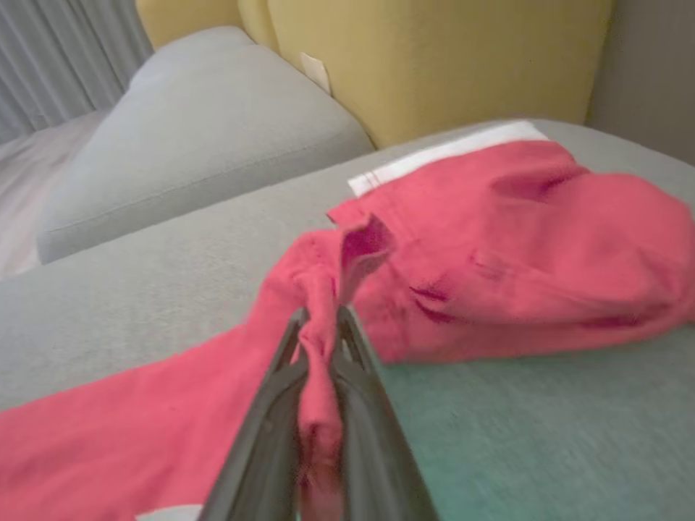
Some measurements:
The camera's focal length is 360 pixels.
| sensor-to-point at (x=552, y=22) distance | 47.4 cm |
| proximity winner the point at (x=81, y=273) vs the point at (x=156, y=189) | The point at (x=81, y=273) |
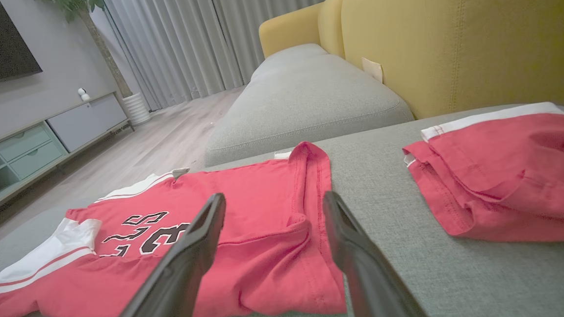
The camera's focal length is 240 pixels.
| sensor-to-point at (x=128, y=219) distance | 32.1 cm |
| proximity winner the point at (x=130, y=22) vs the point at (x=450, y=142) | The point at (x=450, y=142) |
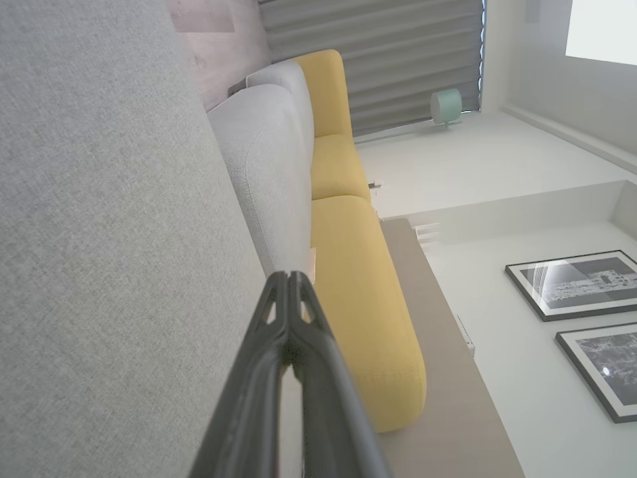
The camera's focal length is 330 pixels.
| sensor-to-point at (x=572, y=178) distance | 216.3 cm |
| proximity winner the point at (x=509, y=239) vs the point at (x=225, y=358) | The point at (x=225, y=358) |
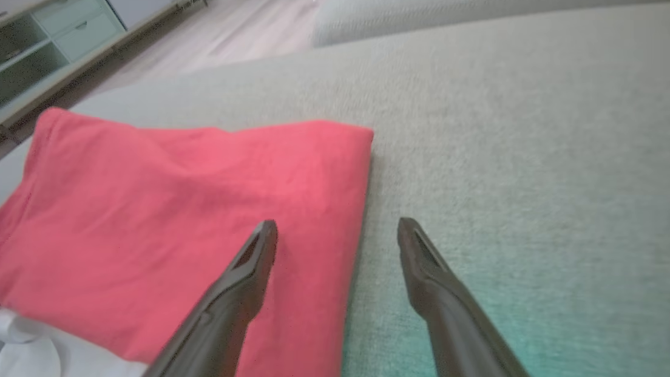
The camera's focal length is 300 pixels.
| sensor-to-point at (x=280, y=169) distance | 13.4 cm |
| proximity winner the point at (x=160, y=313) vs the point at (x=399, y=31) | The point at (x=160, y=313) |
